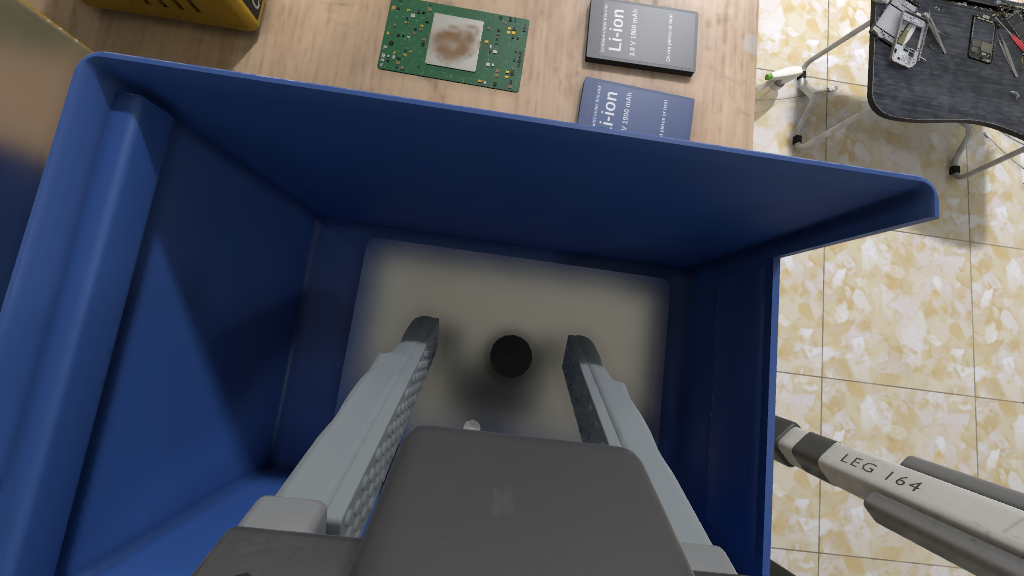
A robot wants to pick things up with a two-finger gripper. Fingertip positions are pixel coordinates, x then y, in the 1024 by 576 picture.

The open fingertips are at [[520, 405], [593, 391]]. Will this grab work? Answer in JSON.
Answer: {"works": false, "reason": "misses"}

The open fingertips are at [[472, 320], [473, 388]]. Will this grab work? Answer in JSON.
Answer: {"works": false, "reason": "slips"}

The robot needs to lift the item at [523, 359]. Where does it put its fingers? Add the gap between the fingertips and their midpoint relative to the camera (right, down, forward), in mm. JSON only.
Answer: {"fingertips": [[488, 390], [529, 321]], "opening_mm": 44, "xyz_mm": [-2, 37, 204]}

